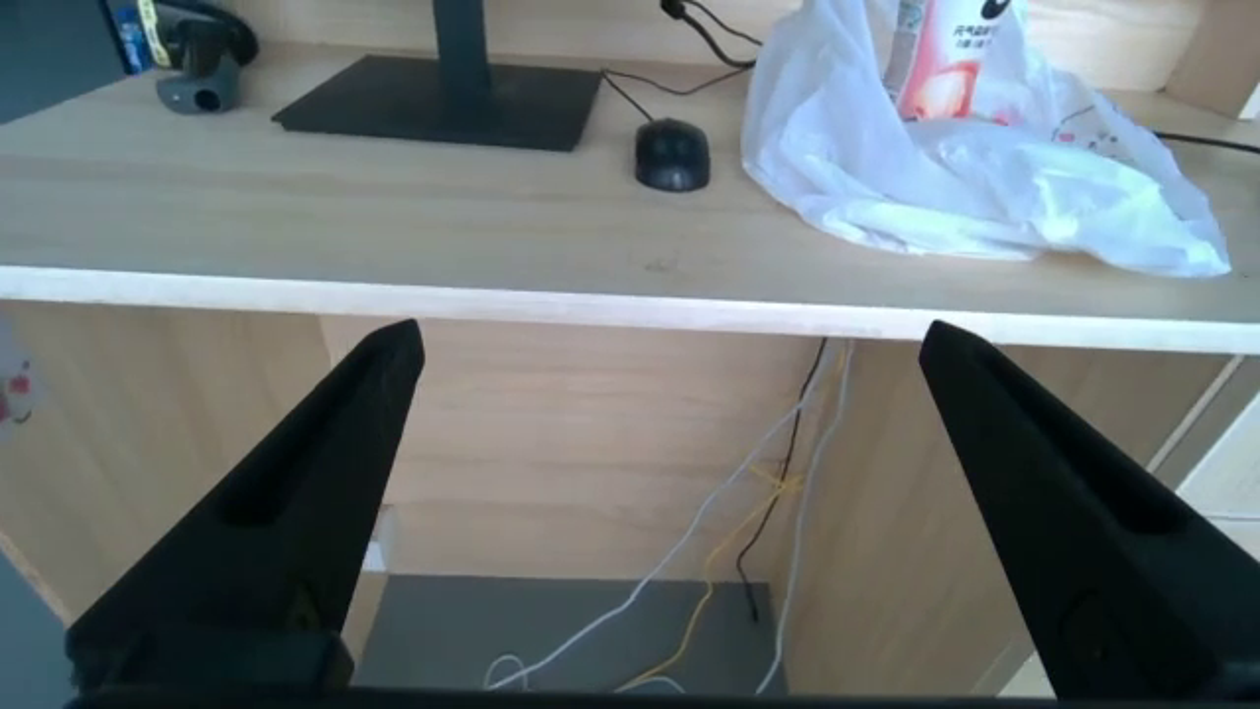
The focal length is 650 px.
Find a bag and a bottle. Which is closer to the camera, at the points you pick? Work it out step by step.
Bag: at (1038, 176), depth ≈ 31.9 cm
Bottle: at (930, 56), depth ≈ 40.6 cm
Compare the depths: 31.9 < 40.6
Answer: bag
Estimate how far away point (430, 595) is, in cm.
123.6
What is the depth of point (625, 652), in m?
1.170
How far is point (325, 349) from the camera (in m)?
0.915
